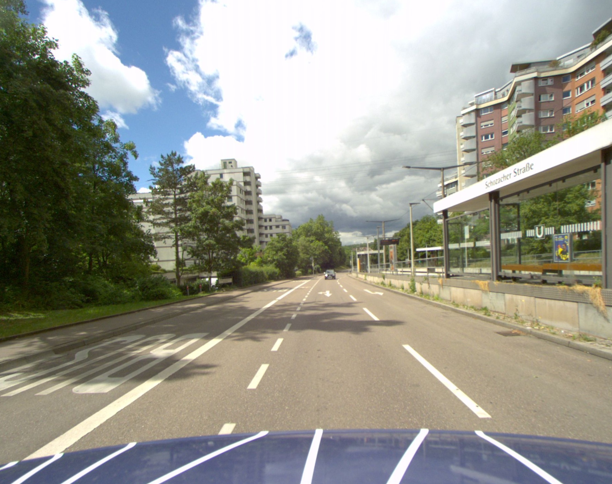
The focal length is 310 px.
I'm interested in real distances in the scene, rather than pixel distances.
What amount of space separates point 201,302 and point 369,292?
1048 centimetres

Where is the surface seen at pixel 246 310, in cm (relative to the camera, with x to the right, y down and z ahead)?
(-254, 300, 1327)

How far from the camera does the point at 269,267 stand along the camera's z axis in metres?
44.9

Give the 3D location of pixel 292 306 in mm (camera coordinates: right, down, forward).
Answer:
(-588, 2975, 13945)

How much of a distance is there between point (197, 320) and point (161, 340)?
3.17 m

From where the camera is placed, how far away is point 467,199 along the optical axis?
9928mm

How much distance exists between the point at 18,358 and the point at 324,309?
912 centimetres

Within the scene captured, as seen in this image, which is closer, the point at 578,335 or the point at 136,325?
the point at 578,335

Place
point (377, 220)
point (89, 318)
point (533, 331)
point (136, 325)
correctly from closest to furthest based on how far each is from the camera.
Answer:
point (533, 331)
point (136, 325)
point (89, 318)
point (377, 220)

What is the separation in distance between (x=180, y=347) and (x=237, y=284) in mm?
21561

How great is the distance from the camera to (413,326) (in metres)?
8.28

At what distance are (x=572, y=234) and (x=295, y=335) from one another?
6.36 meters

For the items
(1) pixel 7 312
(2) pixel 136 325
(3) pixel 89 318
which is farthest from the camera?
(1) pixel 7 312

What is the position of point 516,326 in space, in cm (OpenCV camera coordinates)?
(508, 203, 711)

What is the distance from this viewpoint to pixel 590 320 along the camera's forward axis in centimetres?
533

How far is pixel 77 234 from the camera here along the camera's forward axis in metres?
16.6

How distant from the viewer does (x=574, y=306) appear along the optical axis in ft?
18.7

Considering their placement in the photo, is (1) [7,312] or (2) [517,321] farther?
(1) [7,312]

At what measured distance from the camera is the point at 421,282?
15012mm

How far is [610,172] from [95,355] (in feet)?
34.1

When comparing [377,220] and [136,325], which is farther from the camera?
[377,220]

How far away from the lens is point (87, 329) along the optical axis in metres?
9.39

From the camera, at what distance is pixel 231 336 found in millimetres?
8106
